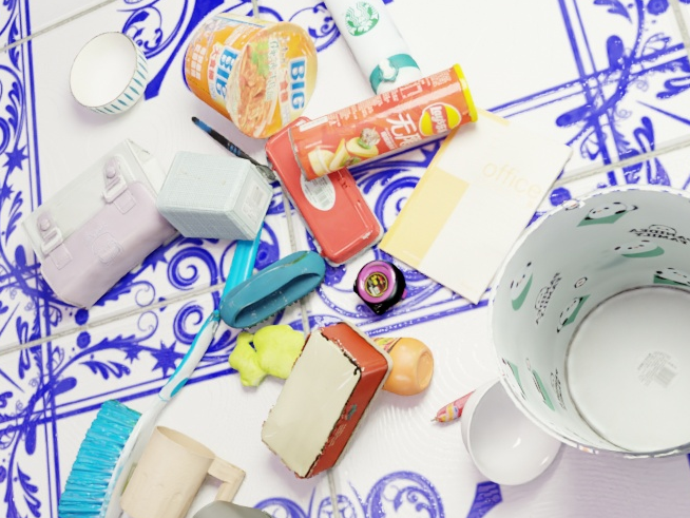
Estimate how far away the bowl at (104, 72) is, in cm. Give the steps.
Endpoints: (109, 32), (109, 114)
Actual size ~ 11.8 cm
Apparent size = 114 - 32 = 82 px
Focal length ~ 970 px
Distance from the camera = focal length * actual size / apparent size = 970 * 11.8 / 82 = 139.6 cm
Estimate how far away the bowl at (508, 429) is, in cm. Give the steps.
Endpoints: (468, 398), (542, 474)
Actual size ~ 11.1 cm
Apparent size = sqrt((542 - 468)**2 + (474 - 398)**2) = 106 px
Distance from the camera = focal length * actual size / apparent size = 970 * 11.1 / 106 = 101.6 cm
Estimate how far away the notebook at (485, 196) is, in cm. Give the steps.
Endpoints: (524, 125), (428, 277)
Actual size ~ 21.0 cm
Apparent size = sqrt((524 - 428)**2 + (277 - 125)**2) = 180 px
Distance from the camera = focal length * actual size / apparent size = 970 * 21.0 / 180 = 113.2 cm
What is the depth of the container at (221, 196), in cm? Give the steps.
Endpoints: (157, 196), (272, 196)
Actual size ~ 14.6 cm
Apparent size = 272 - 157 = 115 px
Distance from the camera = focal length * actual size / apparent size = 970 * 14.6 / 115 = 123.1 cm
